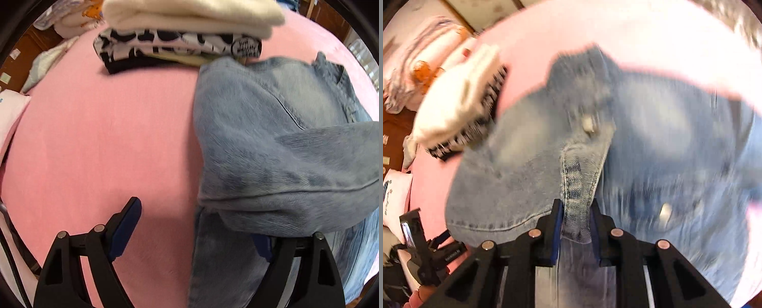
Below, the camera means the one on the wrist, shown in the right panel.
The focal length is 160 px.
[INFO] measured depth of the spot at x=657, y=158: 17 centimetres
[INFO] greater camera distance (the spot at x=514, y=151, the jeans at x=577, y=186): The spot at x=514, y=151
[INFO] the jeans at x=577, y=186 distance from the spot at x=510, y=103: 29 centimetres
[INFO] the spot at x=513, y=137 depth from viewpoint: 25 centimetres
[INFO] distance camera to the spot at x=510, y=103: 33 centimetres
